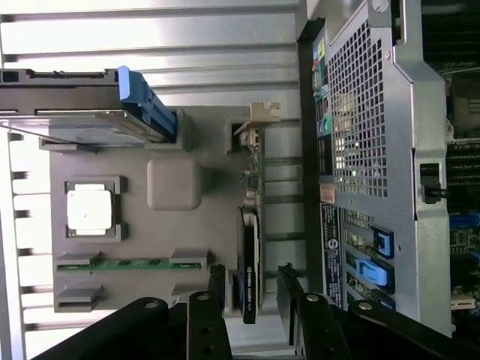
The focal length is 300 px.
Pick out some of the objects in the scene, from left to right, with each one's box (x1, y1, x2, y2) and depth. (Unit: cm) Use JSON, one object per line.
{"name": "gray parts tray", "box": [50, 107, 249, 310], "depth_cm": 30.6}
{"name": "green RAM stick", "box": [57, 259, 202, 272], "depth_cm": 28.7}

